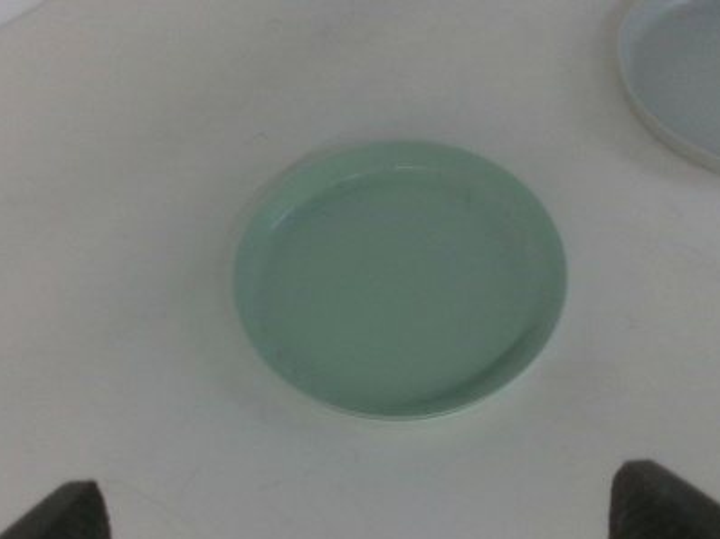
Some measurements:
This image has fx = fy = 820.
(1) Does a 440 mm opening suffice to grasp the green bowl across its width? Reply YES or NO.
Solution: YES
(2) Work out how far the green bowl is from the camera's viewpoint. Tell me briefly.
Solution: Somewhere near 483 mm.
